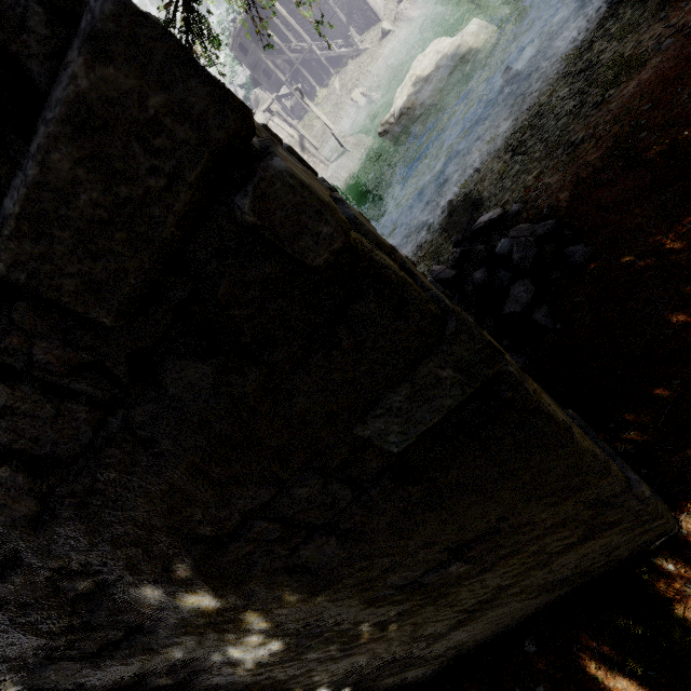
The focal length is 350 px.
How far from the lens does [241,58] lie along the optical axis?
114 feet

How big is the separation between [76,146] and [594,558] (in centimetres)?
462

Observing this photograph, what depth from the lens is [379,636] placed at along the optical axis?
10.5ft

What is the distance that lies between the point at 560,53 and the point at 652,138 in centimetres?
802

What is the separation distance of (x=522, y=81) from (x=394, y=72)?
18.1 m

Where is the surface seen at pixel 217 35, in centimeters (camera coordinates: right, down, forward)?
(-153, -372, 414)

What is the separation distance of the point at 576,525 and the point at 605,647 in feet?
6.51

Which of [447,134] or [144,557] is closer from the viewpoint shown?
[144,557]

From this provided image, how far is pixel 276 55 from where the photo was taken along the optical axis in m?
33.6

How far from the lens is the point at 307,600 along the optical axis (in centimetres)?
243

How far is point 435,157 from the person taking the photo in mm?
15922

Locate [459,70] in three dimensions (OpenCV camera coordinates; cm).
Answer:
(572, -1381, 1736)

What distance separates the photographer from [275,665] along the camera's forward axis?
3.02m

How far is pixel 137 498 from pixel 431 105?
21.7 m

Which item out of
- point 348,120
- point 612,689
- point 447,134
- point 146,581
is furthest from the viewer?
point 348,120

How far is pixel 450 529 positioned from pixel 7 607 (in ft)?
8.12

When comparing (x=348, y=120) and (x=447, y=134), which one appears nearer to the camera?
(x=447, y=134)

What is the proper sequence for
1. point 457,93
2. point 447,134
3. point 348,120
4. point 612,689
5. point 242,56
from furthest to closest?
1. point 242,56
2. point 348,120
3. point 457,93
4. point 447,134
5. point 612,689

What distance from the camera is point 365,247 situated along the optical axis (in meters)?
1.29

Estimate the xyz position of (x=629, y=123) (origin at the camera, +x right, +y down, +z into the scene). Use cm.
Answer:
(503, -392, 611)

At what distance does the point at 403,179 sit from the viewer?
1770cm

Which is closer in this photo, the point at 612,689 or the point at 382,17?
the point at 612,689

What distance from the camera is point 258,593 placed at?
7.27 ft
